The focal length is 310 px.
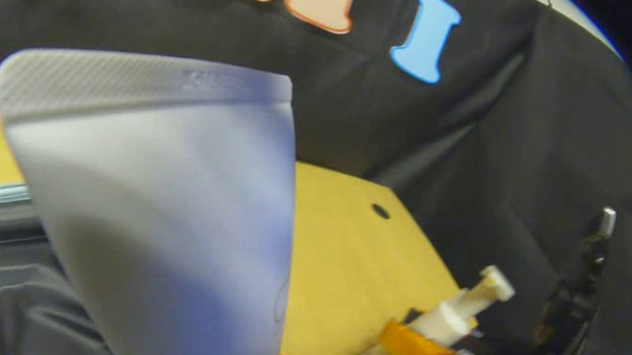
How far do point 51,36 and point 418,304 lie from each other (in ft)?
2.464

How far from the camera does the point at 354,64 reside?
1.744ft

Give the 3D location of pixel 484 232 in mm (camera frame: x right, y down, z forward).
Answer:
(465, 132, 703)

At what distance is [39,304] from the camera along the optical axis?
144mm

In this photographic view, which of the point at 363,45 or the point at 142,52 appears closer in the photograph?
the point at 142,52

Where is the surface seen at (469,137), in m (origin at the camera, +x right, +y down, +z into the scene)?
(0.398, -0.129, 0.688)

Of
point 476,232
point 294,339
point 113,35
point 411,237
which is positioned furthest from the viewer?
point 476,232

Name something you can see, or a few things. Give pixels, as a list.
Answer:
- tube (162,243)

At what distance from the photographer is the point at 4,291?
0.416 feet

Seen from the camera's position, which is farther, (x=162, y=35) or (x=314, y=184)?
(x=314, y=184)

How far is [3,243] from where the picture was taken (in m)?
0.148

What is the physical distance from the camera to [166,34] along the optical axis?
0.380 metres

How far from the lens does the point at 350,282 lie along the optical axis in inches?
14.32

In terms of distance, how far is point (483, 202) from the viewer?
695 millimetres

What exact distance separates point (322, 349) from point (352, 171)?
0.503m

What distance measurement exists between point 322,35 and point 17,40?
52.2cm

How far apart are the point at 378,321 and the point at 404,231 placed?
303mm

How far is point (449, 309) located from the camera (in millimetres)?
190
